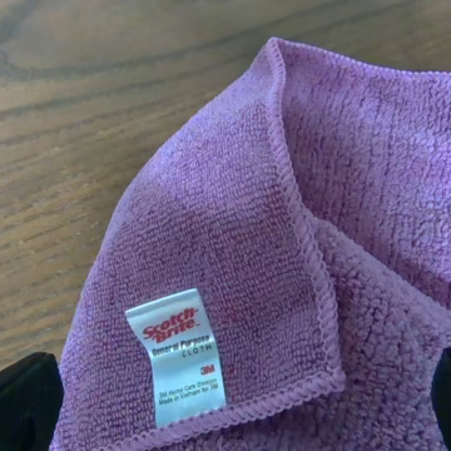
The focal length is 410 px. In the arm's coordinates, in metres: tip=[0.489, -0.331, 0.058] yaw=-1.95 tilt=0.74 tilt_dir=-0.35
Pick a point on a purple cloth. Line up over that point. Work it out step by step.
Purple cloth: pixel (355, 202)
Where the gripper would land: (237, 367)
Offset right in the picture ~ 0.045 m
Offset up in the picture ~ 0.061 m
Picture right, in the arm's axes = (cos(yaw), sin(yaw)) = (cos(-1.95), sin(-1.95)) = (-0.370, -0.929)
Picture up, in the arm's axes = (-sin(yaw), cos(yaw)) = (0.929, -0.370)
Move = offset right * picture right + offset up * picture up = 0.045 * (-0.370, -0.929) + 0.061 * (0.929, -0.370) = (0.040, -0.064) m
Target = tip + move = (0.489, -0.331) + (0.040, -0.064) = (0.529, -0.395) m
Length of the move = sqrt(0.040**2 + (-0.064)**2) = 0.075 m
Lined up before the move (within 0.02 m)? 0.075 >= 0.02, so no
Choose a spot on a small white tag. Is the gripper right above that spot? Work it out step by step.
Small white tag: pixel (168, 321)
Where the gripper would land: (237, 367)
Offset right in the picture ~ -0.019 m
Offset up in the picture ~ 0.012 m
Picture right, in the arm's axes = (cos(yaw), sin(yaw)) = (cos(-1.95), sin(-1.95)) = (-0.370, -0.929)
Picture up, in the arm's axes = (-sin(yaw), cos(yaw)) = (0.929, -0.370)
Move = offset right * picture right + offset up * picture up = -0.019 * (-0.370, -0.929) + 0.012 * (0.929, -0.370) = (0.018, 0.013) m
Target = tip + move = (0.489, -0.331) + (0.018, 0.013) = (0.507, -0.318) m
Length of the move = sqrt(0.018**2 + 0.013**2) = 0.022 m
Lined up (within 0.02 m)? 0.022 >= 0.02, so no
